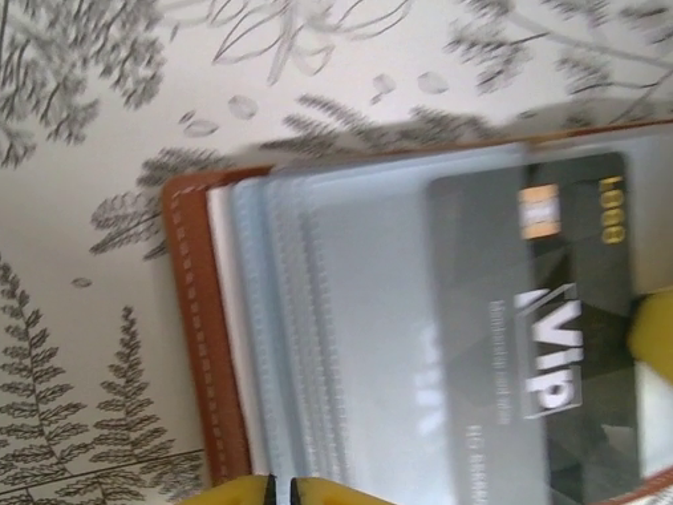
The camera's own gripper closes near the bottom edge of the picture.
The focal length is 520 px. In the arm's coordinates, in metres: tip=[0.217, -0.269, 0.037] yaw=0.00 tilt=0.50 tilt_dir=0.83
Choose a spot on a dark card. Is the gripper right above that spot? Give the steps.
Dark card: pixel (535, 364)
Where the gripper would land: (253, 465)
Offset right in the picture ≈ 0.067 m
Offset up in the picture ≈ 0.018 m
Picture right, in the arm's axes = (cos(yaw), sin(yaw)) = (cos(0.00), sin(0.00)) = (1.000, 0.000)
Picture up, in the arm's axes = (-sin(yaw), cos(yaw)) = (0.000, 1.000)
Move = offset right * picture right + offset up * picture up = 0.067 * (1.000, 0.000) + 0.018 * (0.000, 1.000) = (0.067, 0.018) m
Target = tip + move = (0.217, -0.269) + (0.067, 0.018) = (0.284, -0.251) m
Length of the move = sqrt(0.067^2 + 0.018^2) = 0.069 m
Lined up (within 0.02 m)? 0.069 >= 0.02, so no
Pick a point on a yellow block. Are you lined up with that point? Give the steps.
Yellow block: pixel (671, 352)
Where the gripper would land: (253, 465)
Offset right in the picture ≈ 0.091 m
Offset up in the picture ≈ 0.022 m
Picture right, in the arm's axes = (cos(yaw), sin(yaw)) = (cos(0.00), sin(0.00)) = (1.000, 0.000)
Picture up, in the arm's axes = (-sin(yaw), cos(yaw)) = (0.000, 1.000)
Move = offset right * picture right + offset up * picture up = 0.091 * (1.000, 0.000) + 0.022 * (0.000, 1.000) = (0.091, 0.022) m
Target = tip + move = (0.217, -0.269) + (0.091, 0.022) = (0.308, -0.247) m
Length of the move = sqrt(0.091^2 + 0.022^2) = 0.094 m
Lined up (within 0.02 m)? 0.094 >= 0.02, so no
